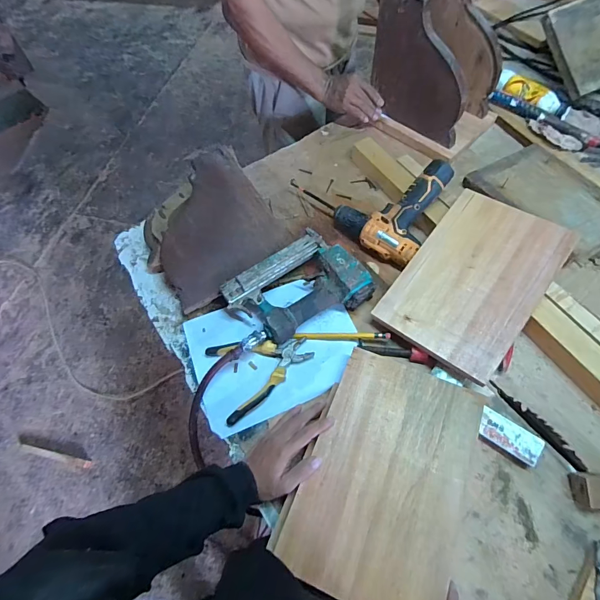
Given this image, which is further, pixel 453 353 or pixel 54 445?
pixel 54 445

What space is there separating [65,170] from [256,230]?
1.844m

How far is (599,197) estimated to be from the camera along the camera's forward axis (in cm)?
68.9

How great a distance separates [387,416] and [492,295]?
0.257m

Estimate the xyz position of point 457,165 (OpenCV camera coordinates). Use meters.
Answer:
(0.360, -0.303, 0.831)

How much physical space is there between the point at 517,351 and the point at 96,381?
145.4cm

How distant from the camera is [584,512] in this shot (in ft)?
1.636

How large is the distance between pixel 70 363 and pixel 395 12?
5.237 ft

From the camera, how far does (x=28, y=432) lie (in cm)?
141.4

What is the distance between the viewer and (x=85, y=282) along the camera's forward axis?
177.1 centimetres

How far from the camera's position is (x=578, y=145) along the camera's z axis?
2.585 ft

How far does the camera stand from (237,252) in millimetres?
702

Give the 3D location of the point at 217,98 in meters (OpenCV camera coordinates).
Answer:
(-0.491, -1.211, 2.273)

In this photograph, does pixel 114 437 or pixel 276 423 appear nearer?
pixel 276 423

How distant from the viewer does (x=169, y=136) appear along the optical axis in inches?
84.98

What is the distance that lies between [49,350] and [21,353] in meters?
0.130

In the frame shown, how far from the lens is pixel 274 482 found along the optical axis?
497 millimetres

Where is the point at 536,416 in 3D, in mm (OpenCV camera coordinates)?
(348, 171, 536)

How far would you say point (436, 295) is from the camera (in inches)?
23.98

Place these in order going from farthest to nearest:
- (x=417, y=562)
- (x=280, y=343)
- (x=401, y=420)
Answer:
(x=280, y=343), (x=401, y=420), (x=417, y=562)

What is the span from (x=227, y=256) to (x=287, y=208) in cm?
18.3

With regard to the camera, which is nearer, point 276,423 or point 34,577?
point 34,577

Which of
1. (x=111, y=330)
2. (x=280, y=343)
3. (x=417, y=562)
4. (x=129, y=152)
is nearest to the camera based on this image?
(x=417, y=562)
